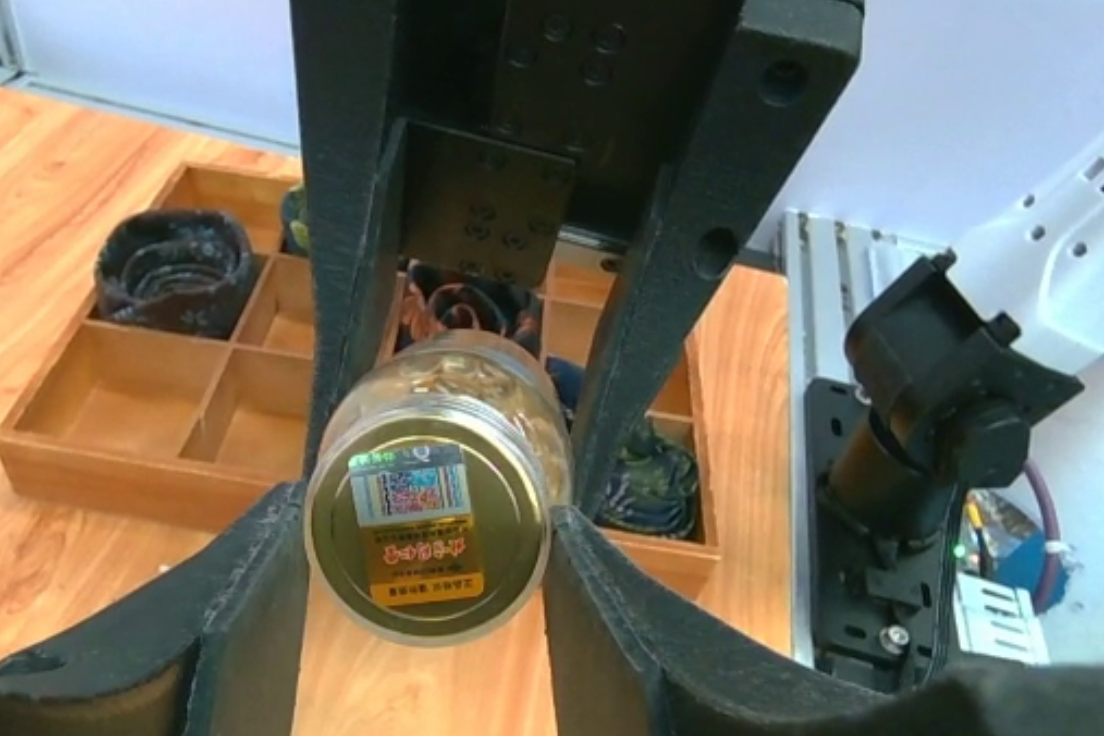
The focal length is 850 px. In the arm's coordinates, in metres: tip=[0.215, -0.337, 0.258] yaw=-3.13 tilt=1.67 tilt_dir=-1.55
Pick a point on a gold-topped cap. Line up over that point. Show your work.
Gold-topped cap: pixel (425, 543)
Going straight down, the gripper lands at: (429, 514)
Error right in the picture ≈ -0.001 m
Error up in the picture ≈ -0.013 m
Picture right, in the arm's axes = (cos(yaw), sin(yaw)) = (cos(-3.13), sin(-3.13)) = (-1.000, -0.012)
Picture up, in the arm's axes = (-sin(yaw), cos(yaw)) = (0.012, -1.000)
Move = error right × picture right + error up × picture up = -0.001 × (-1.000, -0.012) + (-0.013) × (0.012, -1.000) = (0.001, 0.013) m
New position = tip + move = (0.215, -0.337) + (0.001, 0.013) = (0.216, -0.324) m
Length of the move = √(0.001² + 0.013²) = 0.013 m
Lined up before moving (within 0.02 m)? 0.013 < 0.02, so yes
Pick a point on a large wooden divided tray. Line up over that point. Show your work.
Large wooden divided tray: pixel (140, 473)
Going straight down, the gripper lands at: (429, 514)
Error right in the picture ≈ -0.128 m
Error up in the picture ≈ 0.168 m
Picture right, in the arm's axes = (cos(yaw), sin(yaw)) = (cos(-3.13), sin(-3.13)) = (-1.000, -0.012)
Picture up, in the arm's axes = (-sin(yaw), cos(yaw)) = (0.012, -1.000)
Move = error right × picture right + error up × picture up = -0.128 × (-1.000, -0.012) + 0.168 × (0.012, -1.000) = (0.130, -0.166) m
New position = tip + move = (0.215, -0.337) + (0.130, -0.166) = (0.345, -0.503) m
Length of the move = √(0.130² + (-0.166)²) = 0.211 m
Lined up before moving (within 0.02 m)? 0.211 ≥ 0.02, so no
